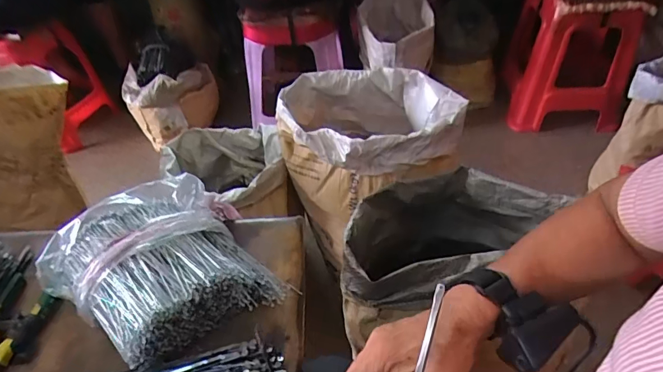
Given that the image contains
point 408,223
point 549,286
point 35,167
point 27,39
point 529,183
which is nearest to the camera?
point 549,286

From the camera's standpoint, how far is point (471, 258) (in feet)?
2.06

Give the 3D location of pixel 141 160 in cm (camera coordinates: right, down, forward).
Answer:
(-86.8, -11.6, 199.5)

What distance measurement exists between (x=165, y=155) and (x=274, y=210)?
12.70 inches

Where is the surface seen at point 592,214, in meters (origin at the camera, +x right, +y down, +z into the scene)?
(0.236, 0.026, 0.396)

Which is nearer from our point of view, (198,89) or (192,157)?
(192,157)

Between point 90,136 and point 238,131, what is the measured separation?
1.03 metres

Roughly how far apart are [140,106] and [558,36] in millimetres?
1810

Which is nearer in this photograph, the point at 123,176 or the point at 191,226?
the point at 191,226

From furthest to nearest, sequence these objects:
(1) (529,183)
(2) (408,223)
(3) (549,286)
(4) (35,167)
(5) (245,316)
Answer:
1. (1) (529,183)
2. (4) (35,167)
3. (2) (408,223)
4. (5) (245,316)
5. (3) (549,286)

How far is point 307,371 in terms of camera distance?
0.46 m

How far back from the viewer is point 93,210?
52.2 cm

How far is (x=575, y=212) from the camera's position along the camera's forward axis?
406 mm

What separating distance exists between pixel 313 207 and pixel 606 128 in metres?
2.05

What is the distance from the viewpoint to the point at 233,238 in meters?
0.57

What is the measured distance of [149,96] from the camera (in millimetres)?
1676

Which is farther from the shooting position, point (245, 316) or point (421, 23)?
point (421, 23)

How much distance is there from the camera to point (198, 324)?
48.8cm

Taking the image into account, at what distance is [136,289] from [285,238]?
0.21 metres

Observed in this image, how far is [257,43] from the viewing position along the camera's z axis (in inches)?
65.79

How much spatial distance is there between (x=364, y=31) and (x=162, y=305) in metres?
1.53

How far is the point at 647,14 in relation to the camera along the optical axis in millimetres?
1799

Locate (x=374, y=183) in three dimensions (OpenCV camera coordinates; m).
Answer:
(0.087, -0.005, 0.888)
